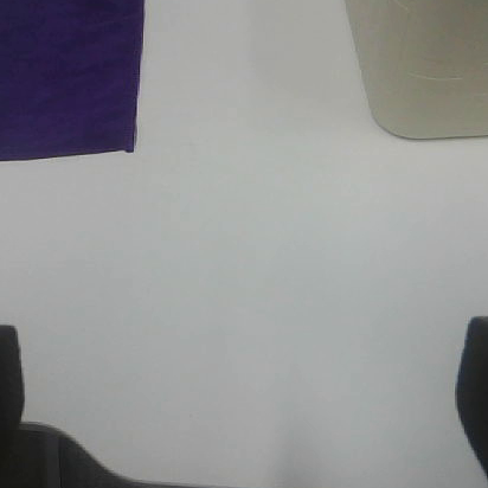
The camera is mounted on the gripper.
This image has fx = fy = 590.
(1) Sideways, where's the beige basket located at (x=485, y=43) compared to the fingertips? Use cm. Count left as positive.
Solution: -14.7
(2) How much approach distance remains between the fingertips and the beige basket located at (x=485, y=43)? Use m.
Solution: 0.248
